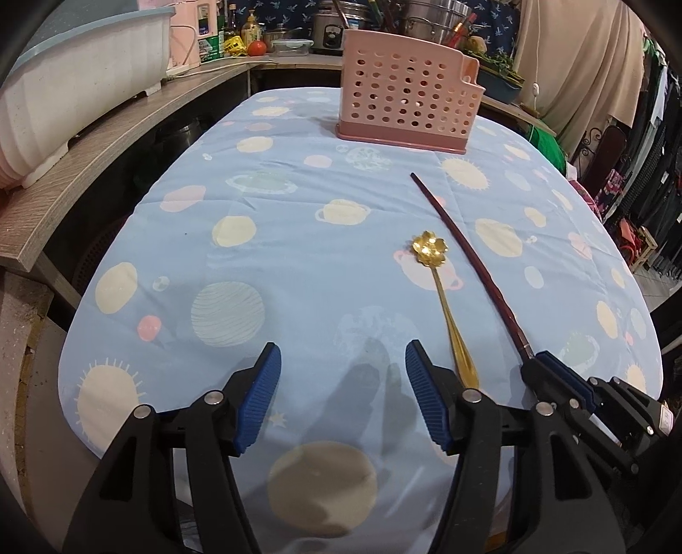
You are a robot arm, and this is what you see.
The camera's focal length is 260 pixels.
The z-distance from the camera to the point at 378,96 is 25.3 centimetres.
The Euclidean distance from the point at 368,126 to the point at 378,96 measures 4.2 centimetres.
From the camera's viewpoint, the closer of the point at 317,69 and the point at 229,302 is the point at 229,302.
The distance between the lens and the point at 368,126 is 28.5 centimetres.
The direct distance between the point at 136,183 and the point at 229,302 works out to 61.5 centimetres.
